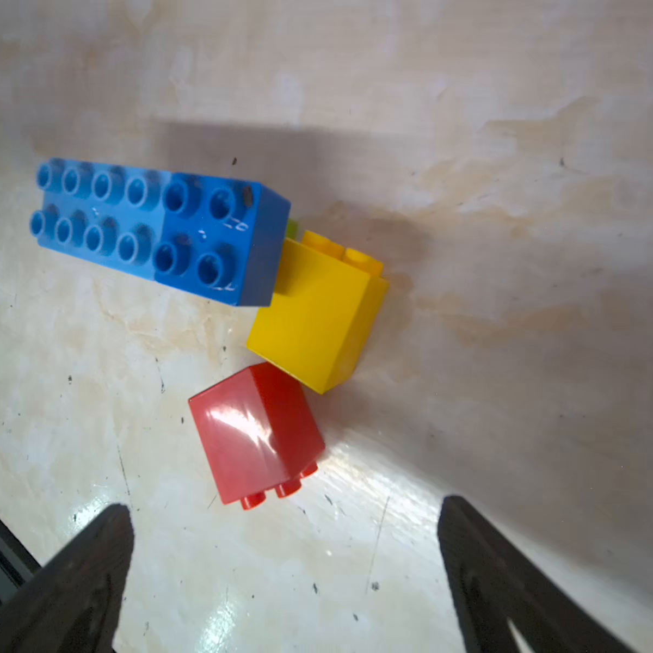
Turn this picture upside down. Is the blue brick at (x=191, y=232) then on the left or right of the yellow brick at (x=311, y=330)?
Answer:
Right
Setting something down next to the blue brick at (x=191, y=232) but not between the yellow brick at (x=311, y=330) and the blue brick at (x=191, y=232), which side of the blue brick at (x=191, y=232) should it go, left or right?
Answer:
Left
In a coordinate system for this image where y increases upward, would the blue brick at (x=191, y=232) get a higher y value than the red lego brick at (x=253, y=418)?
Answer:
Yes
